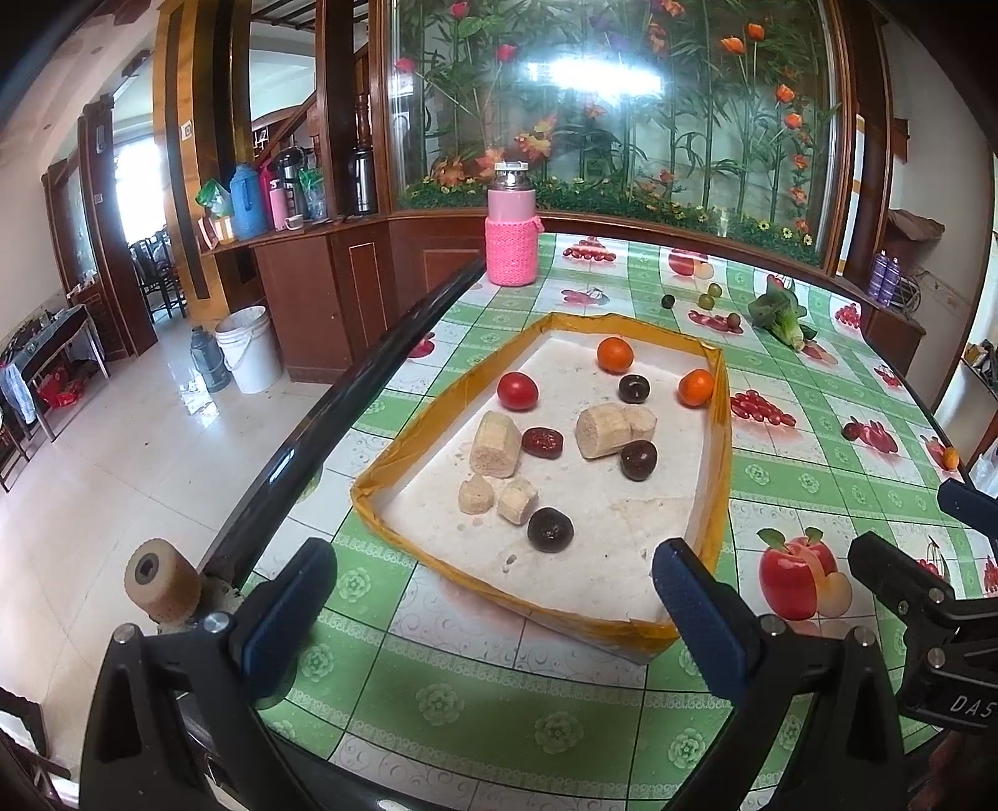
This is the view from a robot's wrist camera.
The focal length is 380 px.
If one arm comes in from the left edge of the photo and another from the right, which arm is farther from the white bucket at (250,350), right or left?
right
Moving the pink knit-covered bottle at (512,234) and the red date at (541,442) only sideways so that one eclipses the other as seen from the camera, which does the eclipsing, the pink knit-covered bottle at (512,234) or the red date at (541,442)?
the red date
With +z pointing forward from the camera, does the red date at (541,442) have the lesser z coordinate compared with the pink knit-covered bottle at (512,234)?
yes
